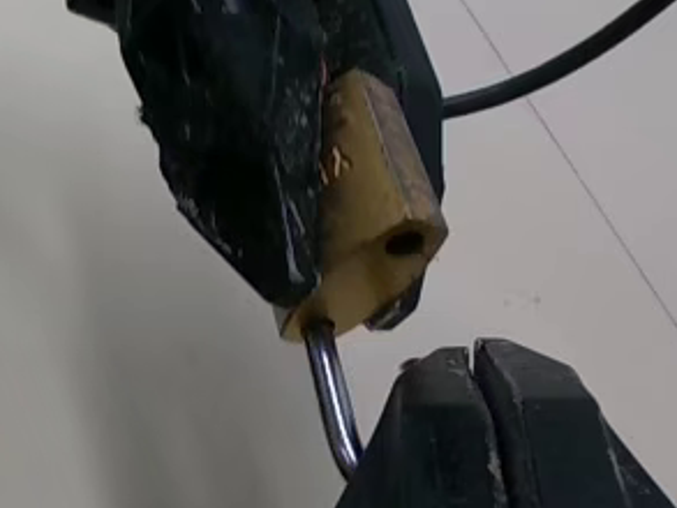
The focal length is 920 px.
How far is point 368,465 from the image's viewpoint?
0.248 feet

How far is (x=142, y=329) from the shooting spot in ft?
0.964

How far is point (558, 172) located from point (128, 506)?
11.54 inches

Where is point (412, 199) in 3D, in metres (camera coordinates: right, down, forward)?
(0.008, -0.006, 0.099)

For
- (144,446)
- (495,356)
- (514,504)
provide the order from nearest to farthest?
(514,504) < (495,356) < (144,446)

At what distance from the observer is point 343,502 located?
0.072 m

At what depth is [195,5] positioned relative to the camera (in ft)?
0.345

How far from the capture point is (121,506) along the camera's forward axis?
0.248 metres

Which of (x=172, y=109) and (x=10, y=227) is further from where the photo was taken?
(x=10, y=227)

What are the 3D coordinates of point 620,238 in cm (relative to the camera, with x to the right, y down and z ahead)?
(13.8, -0.7, 43.9)

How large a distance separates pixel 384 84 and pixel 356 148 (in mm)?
13

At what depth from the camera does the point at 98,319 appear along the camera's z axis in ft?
0.953

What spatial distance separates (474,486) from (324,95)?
5.6 centimetres

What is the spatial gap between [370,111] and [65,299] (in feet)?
0.683

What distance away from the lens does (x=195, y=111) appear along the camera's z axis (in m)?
0.105

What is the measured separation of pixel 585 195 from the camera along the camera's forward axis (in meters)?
0.457

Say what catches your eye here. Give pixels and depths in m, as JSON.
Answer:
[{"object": "silvery shackle", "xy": [329, 398], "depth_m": 0.104}]
